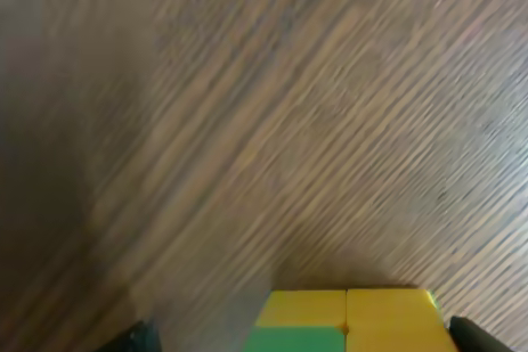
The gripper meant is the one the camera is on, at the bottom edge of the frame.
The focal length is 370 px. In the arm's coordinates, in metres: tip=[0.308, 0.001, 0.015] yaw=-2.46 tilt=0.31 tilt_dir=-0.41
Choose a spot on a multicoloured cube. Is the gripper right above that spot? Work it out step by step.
Multicoloured cube: at (390, 341)
Going straight down, the gripper lands at: (293, 339)
Offset right in the image ≈ 0.023 m
Offset up in the image ≈ 0.006 m
Image right, in the arm's axes = (cos(yaw), sin(yaw)) = (cos(-2.46), sin(-2.46)) = (-0.777, -0.630)
Image up, in the arm's axes = (-sin(yaw), cos(yaw)) = (0.630, -0.777)
Move = offset right · image right + offset up · image up = 0.023 · (-0.777, -0.630) + 0.006 · (0.630, -0.777) = (-0.014, -0.019) m
New position = tip + move = (0.308, 0.001) + (-0.014, -0.019) = (0.294, -0.018) m
Length of the move = √((-0.014)² + (-0.019)²) = 0.024 m
Lined up (within 0.02 m)? 0.024 ≥ 0.02, so no
